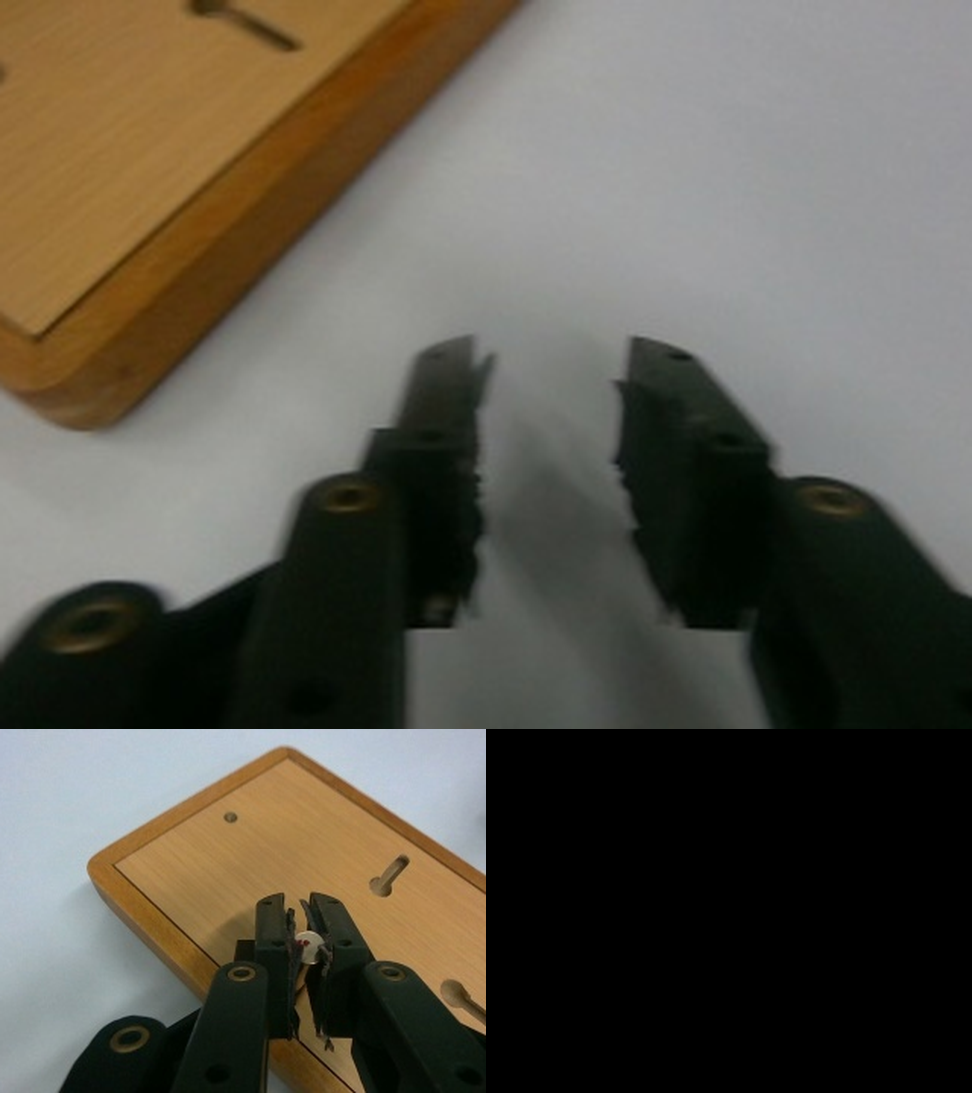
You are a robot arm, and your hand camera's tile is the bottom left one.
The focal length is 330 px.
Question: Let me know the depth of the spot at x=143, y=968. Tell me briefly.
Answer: The range from the camera to the spot at x=143, y=968 is 13.7cm.

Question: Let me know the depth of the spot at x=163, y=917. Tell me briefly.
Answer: The range from the camera to the spot at x=163, y=917 is 13.0cm.

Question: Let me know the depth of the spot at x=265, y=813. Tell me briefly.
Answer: The range from the camera to the spot at x=265, y=813 is 15.7cm.

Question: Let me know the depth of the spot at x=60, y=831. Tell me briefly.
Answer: The range from the camera to the spot at x=60, y=831 is 16.5cm.

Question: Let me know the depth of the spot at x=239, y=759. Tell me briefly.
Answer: The range from the camera to the spot at x=239, y=759 is 19.3cm.

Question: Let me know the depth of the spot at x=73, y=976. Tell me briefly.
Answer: The range from the camera to the spot at x=73, y=976 is 13.5cm.

